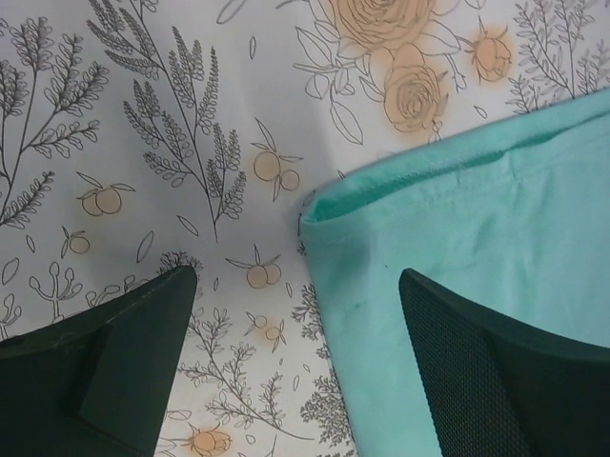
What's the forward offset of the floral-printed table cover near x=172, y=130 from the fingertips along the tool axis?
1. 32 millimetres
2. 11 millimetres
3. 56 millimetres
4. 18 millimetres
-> 1
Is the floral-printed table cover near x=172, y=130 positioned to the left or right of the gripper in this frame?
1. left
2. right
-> 1
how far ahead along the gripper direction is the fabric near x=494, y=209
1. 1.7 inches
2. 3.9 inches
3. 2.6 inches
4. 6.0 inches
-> 1
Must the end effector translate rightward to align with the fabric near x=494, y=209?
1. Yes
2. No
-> 1
